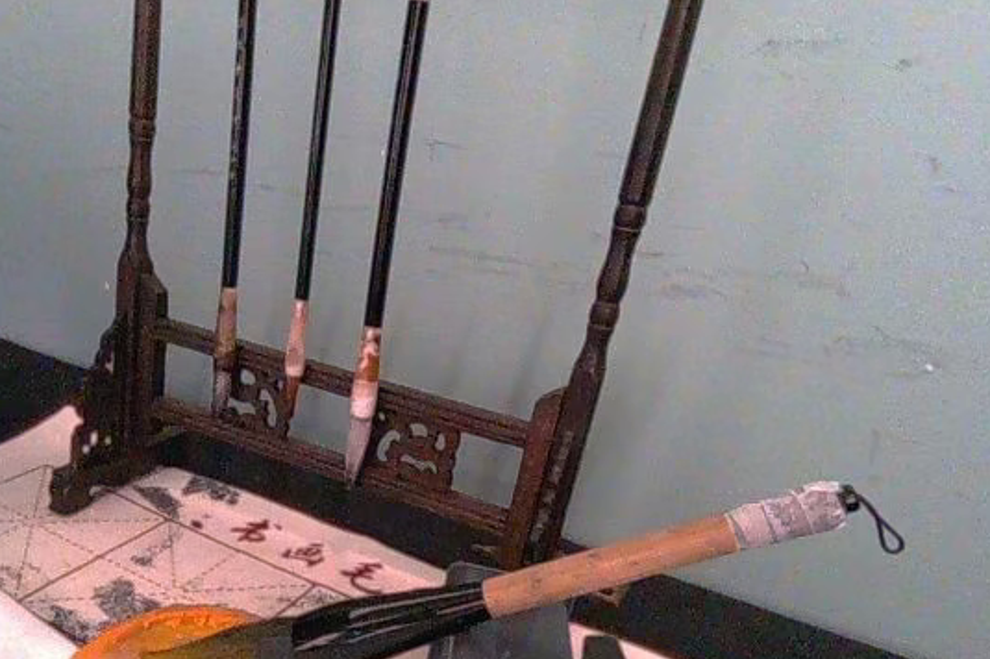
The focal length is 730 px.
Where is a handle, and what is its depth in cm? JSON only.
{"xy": [805, 511], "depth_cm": 20.0}
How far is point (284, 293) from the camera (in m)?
0.511
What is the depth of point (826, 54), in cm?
33.6
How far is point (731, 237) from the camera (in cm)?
37.6
